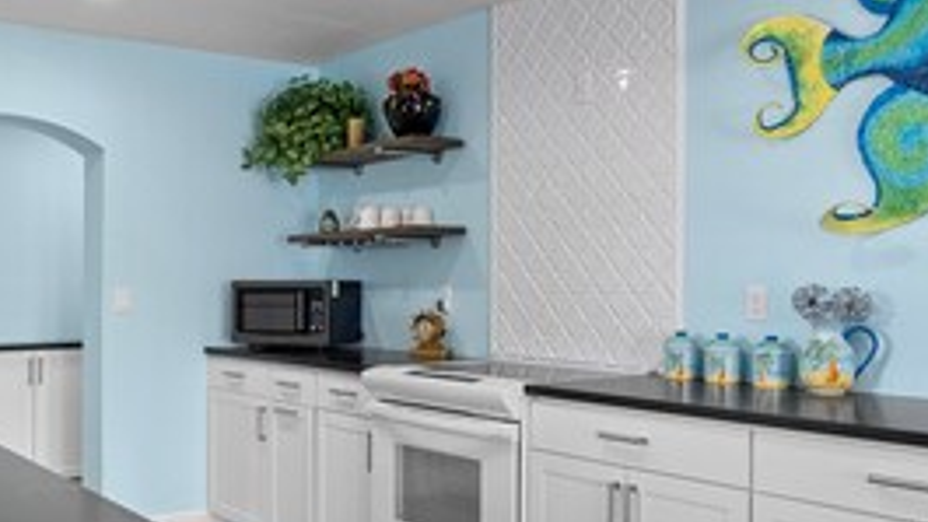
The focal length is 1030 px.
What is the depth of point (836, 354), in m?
2.91
